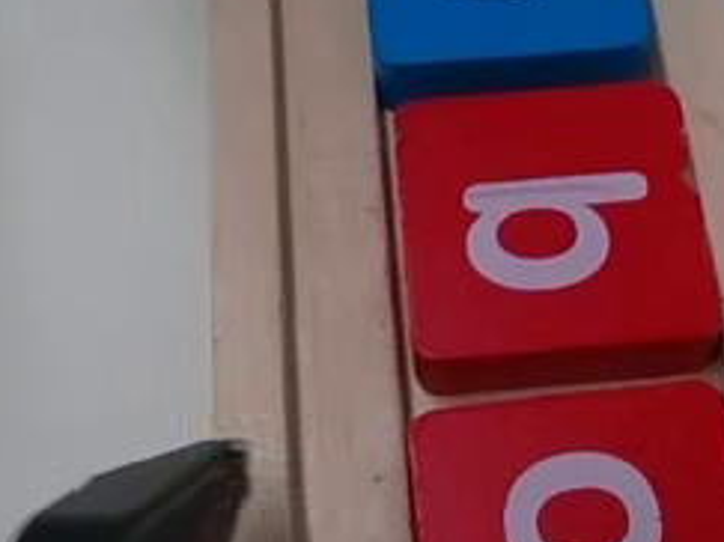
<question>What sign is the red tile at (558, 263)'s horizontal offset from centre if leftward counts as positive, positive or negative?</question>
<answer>negative</answer>
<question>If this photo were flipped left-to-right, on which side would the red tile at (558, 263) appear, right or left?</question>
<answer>left</answer>
